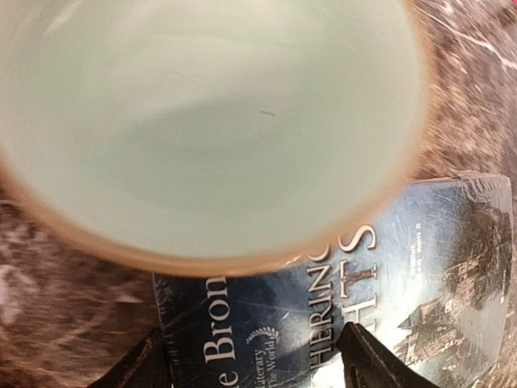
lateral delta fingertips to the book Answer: 7.3cm to the right
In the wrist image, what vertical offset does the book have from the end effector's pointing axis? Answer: 1.1cm up
